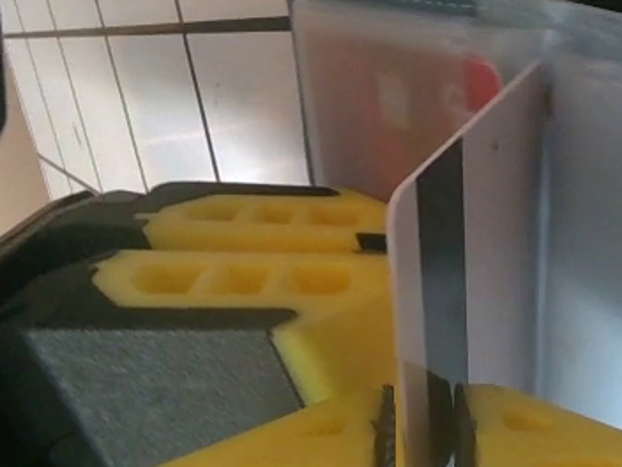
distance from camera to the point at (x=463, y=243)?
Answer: Roughly 9.1 centimetres.
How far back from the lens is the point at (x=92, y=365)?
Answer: Somewhere near 9.8 centimetres.
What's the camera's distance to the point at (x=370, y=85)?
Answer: 14.4 centimetres from the camera.
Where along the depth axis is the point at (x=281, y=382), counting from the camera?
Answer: It's about 9.4 centimetres away.
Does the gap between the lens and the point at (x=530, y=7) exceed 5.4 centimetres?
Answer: Yep.
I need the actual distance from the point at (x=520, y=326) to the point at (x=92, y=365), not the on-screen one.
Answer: About 6.7 centimetres apart.
